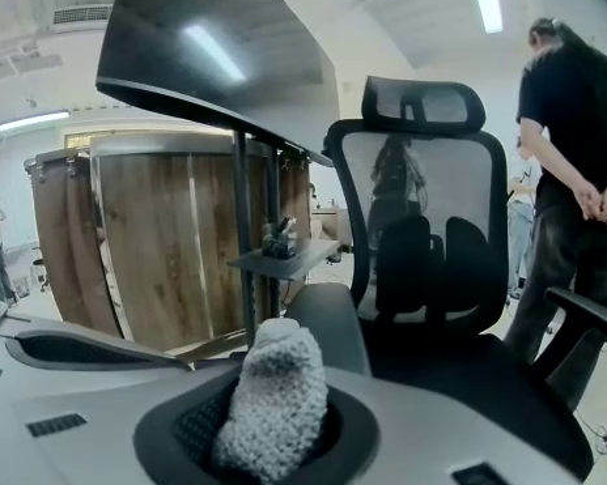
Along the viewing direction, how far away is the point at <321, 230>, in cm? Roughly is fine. 321cm
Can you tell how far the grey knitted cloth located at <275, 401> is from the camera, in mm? 64mm
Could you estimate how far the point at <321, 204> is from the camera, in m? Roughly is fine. 3.54m
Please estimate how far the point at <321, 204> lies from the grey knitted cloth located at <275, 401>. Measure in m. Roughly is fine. 3.57m
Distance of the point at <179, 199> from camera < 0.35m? no
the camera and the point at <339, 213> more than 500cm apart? no
